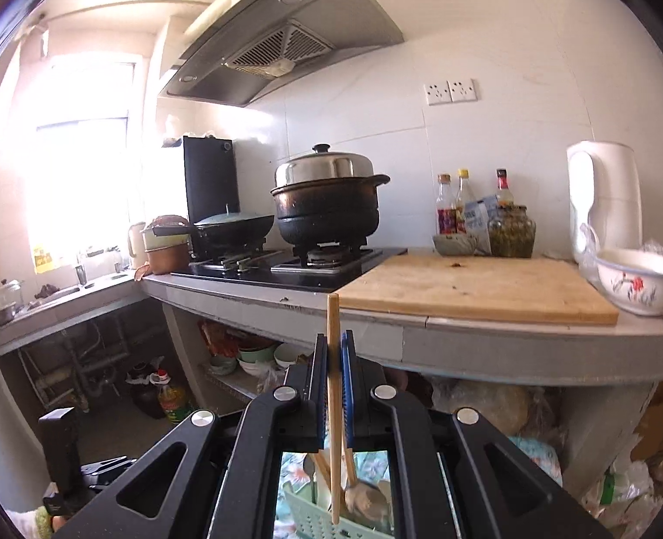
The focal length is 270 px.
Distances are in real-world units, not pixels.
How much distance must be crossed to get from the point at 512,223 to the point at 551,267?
143 mm

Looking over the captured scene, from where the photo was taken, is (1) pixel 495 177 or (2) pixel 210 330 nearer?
(1) pixel 495 177

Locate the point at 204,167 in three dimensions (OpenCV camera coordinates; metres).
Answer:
(-0.615, -0.501, 1.129)

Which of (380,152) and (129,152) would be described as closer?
(380,152)

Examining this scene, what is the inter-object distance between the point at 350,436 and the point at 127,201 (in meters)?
1.996

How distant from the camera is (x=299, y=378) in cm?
9.0

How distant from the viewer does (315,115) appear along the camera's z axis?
3.215 ft

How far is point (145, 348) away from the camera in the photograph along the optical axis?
1.292 meters

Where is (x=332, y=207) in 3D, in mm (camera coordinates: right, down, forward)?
(2, -140, 597)

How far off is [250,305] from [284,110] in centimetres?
96.1

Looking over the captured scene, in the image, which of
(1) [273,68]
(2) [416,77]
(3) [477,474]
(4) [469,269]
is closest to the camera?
(3) [477,474]

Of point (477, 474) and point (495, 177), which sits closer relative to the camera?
point (477, 474)

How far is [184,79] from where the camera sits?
74.4 cm

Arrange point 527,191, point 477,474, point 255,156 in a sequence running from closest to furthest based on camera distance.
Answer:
point 477,474
point 527,191
point 255,156

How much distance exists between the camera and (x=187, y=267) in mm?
1002

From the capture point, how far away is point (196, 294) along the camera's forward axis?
2.175 feet

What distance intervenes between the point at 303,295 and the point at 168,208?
1.180 metres

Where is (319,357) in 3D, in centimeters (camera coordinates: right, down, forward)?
(-0.4, 3.4, 10.0)

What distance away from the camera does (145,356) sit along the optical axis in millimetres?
1251

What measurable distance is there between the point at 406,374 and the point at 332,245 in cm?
43.4

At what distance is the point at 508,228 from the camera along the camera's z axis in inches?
20.42

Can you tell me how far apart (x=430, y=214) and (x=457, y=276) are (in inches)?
17.35

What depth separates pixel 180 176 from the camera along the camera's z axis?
1069 mm
